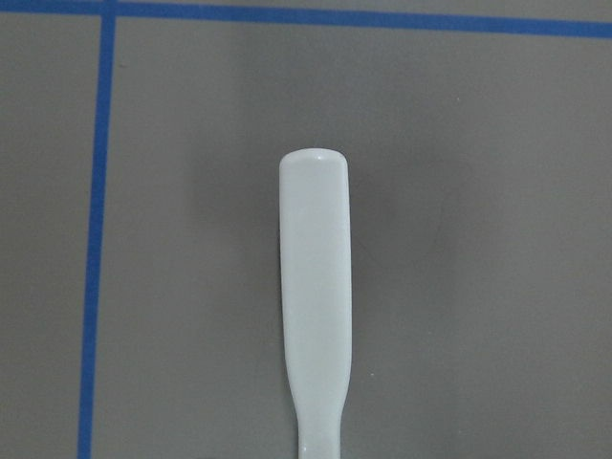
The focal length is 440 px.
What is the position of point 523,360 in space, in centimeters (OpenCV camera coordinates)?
(14.1, 8.7, 28.9)

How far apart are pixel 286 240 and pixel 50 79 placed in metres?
0.20

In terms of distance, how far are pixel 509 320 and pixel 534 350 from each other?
2.5 cm

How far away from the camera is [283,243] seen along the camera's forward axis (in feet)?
0.81

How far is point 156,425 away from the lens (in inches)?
11.85

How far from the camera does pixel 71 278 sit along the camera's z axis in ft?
0.98

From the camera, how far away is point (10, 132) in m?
0.30

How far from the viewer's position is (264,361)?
0.973 ft

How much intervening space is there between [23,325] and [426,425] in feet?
0.92

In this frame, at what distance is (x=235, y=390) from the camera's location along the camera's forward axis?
0.30 meters

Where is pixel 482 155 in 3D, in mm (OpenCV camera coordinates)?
(112, -47, 284)

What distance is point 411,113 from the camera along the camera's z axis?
11.19 inches

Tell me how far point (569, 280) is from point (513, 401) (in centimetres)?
8.7

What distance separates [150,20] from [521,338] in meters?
0.32

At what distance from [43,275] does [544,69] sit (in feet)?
1.17

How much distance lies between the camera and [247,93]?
288 millimetres

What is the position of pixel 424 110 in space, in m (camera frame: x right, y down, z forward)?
(0.075, -0.076, 0.284)

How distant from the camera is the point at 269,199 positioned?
0.29 m
